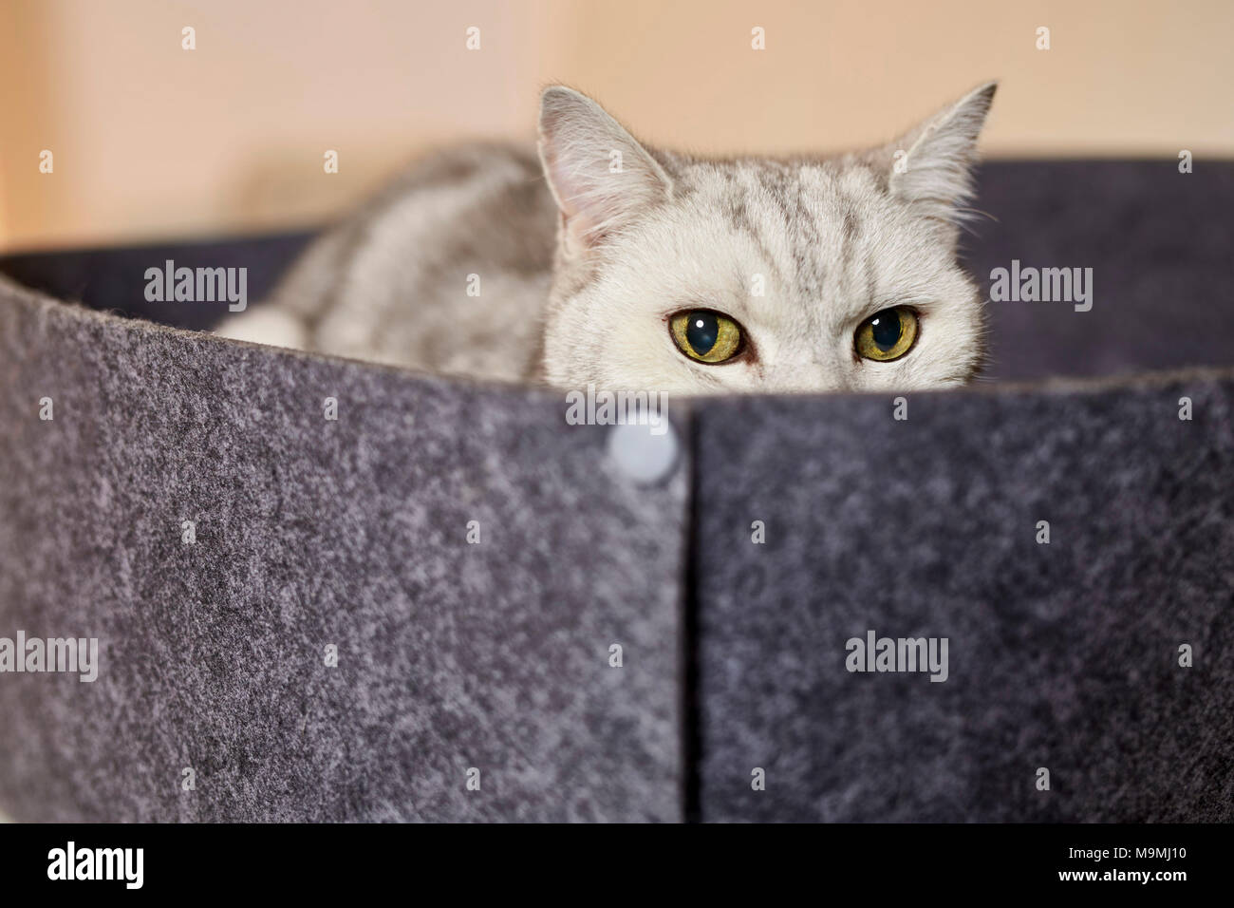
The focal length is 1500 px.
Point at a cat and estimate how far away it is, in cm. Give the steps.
Pixel: (650, 262)
Endpoints: (225, 324), (953, 255)
Apparent size = √((953 − 225)² + (324 − 255)²) = 731 px
Actual size ≈ 20.0 cm
Distance = focal length × actual size ÷ apparent size = 1500 × 20.0 ÷ 731 = 41.0 cm
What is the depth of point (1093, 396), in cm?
29.1
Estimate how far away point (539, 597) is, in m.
0.297
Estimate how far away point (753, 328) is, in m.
0.377
